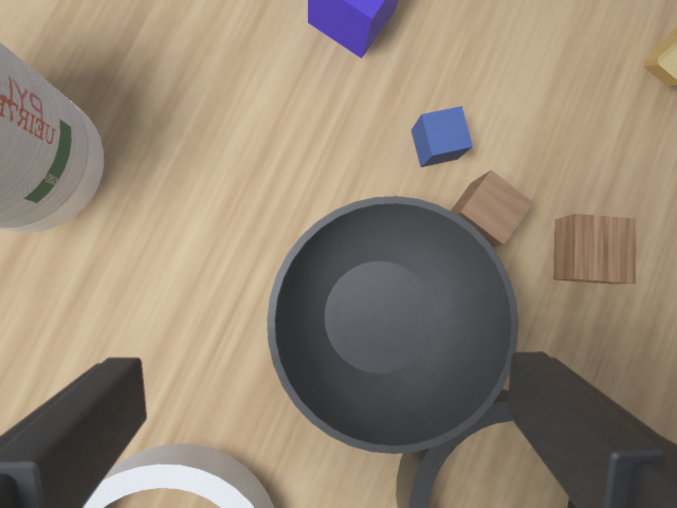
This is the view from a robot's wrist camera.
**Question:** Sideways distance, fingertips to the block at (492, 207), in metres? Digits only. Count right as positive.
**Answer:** 0.073

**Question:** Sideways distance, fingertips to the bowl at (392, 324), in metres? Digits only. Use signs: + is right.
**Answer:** 0.030

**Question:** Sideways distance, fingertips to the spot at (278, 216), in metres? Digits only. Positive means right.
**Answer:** -0.023

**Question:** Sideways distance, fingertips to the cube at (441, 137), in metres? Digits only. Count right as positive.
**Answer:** 0.052

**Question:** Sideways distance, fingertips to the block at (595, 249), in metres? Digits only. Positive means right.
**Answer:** 0.124

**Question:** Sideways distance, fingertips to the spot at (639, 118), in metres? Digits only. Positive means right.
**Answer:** 0.164

